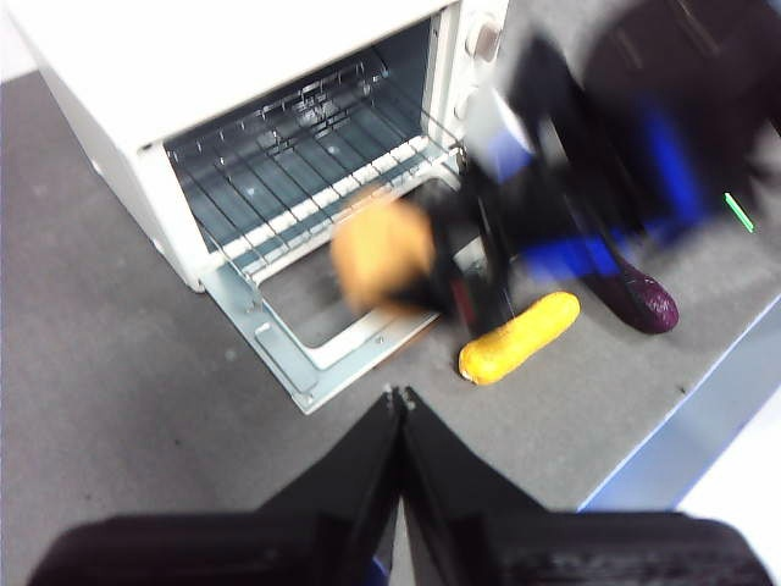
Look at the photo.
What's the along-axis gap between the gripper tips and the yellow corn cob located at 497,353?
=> Close to 31.9 centimeters.
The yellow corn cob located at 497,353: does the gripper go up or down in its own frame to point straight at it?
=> The gripper should go down.
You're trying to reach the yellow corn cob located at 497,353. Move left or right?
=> Right.
